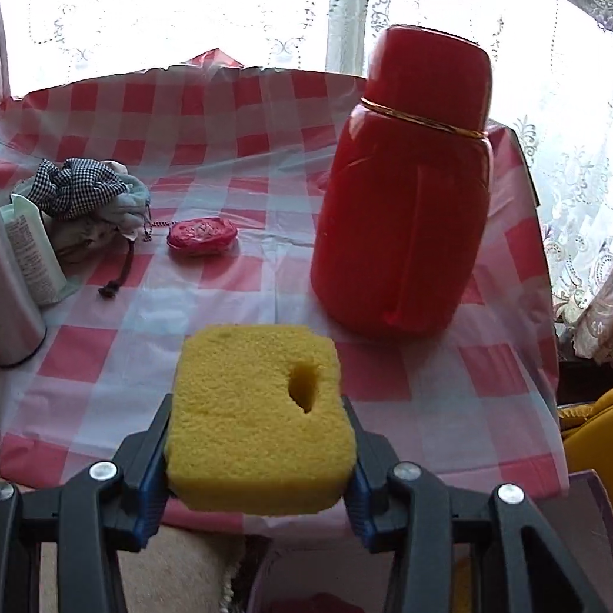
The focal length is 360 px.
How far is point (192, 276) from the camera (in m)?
0.33
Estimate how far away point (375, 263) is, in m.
0.23
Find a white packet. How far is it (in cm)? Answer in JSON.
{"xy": [46, 282], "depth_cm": 28.1}
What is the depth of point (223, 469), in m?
0.08
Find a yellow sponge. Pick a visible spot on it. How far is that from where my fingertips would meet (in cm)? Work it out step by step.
Where the fingertips would meet: pixel (259, 409), depth ≈ 12.9 cm
Yellow sponge: pixel (262, 439), depth ≈ 9.0 cm
Forward = object depth - fingertip depth = 9.0 - 12.9 = -3.9 cm
Right of the fingertips ≈ 0.1 cm
Down from the fingertips ≈ -0.3 cm
Straight-line distance = sqrt(forward^2 + right^2 + down^2) = sqrt((-3.9)^2 + 0.1^2 + (-0.3)^2) = 3.9 cm
